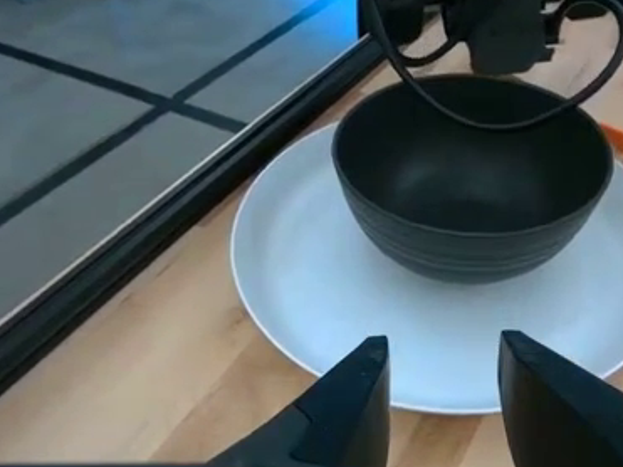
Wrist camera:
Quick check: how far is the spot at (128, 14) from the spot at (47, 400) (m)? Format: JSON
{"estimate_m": 2.731}
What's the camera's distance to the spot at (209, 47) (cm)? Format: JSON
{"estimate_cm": 238.5}
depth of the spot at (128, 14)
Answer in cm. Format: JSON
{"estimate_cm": 269.7}
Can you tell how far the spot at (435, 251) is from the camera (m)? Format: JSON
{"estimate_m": 0.256}
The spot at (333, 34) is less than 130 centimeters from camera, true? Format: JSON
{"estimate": false}
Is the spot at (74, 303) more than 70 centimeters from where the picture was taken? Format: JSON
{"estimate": false}
